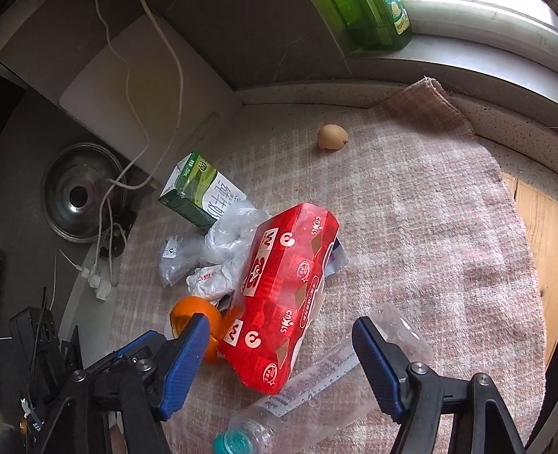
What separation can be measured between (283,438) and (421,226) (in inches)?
8.69

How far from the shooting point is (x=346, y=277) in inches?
8.05

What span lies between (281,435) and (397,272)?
172mm

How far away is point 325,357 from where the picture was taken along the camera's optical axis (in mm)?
176

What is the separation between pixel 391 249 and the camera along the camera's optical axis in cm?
19.5

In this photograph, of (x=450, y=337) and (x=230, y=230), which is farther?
(x=230, y=230)

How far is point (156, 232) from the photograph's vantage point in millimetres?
447

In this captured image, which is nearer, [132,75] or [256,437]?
[256,437]

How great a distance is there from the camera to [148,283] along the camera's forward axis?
386 millimetres

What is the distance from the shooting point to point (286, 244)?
166 millimetres

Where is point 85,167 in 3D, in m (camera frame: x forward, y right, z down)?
(0.514, -0.542, -0.185)

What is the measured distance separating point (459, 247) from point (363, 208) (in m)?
0.10

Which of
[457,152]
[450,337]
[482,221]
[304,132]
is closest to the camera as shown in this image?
[450,337]

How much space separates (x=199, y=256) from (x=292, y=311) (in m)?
0.17

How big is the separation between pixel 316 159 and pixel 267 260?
0.20 meters

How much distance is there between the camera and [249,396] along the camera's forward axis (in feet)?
0.62

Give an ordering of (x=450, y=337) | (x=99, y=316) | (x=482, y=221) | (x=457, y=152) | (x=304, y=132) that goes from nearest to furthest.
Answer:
(x=450, y=337), (x=482, y=221), (x=457, y=152), (x=304, y=132), (x=99, y=316)

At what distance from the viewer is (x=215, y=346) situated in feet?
0.66

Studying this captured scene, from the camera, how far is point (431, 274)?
16.3 centimetres

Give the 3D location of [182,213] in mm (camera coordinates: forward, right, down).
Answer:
(282, -118, -18)

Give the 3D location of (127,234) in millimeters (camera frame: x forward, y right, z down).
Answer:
(520, -374, 11)

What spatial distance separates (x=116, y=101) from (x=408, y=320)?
0.57 m

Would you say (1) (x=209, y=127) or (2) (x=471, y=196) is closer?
(2) (x=471, y=196)
